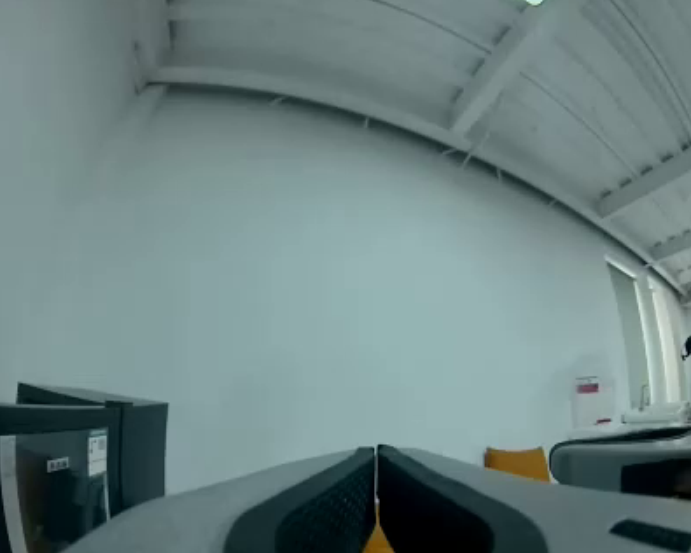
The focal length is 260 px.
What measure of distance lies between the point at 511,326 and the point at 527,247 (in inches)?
26.82

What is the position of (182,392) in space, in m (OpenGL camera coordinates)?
(-0.626, -0.421, -0.859)

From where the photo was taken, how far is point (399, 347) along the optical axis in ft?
3.759

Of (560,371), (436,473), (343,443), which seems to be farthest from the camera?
(560,371)

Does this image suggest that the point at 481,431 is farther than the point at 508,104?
No

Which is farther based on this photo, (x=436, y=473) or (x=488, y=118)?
(x=488, y=118)

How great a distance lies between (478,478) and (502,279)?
1698 mm

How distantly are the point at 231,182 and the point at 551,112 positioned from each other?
2.131 meters

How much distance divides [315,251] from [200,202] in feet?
1.962

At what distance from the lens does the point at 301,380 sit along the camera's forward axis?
988 millimetres

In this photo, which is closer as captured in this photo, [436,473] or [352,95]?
[436,473]

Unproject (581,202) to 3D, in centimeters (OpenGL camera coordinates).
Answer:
(218.9, 78.5, -195.8)

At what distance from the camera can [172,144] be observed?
1.258 meters

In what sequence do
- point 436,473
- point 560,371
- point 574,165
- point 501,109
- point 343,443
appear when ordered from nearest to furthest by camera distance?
point 436,473, point 343,443, point 560,371, point 501,109, point 574,165

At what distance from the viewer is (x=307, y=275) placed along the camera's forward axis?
3.824 ft

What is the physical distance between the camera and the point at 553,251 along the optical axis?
5.815ft

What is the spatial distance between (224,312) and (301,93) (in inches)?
52.94

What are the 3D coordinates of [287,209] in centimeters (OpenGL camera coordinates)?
(-27.8, 32.8, -127.0)

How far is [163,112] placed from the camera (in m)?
1.329

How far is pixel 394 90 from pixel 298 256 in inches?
51.38

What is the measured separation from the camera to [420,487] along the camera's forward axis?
6.6 centimetres

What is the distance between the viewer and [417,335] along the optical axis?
3.908 feet

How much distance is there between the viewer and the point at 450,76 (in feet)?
4.720
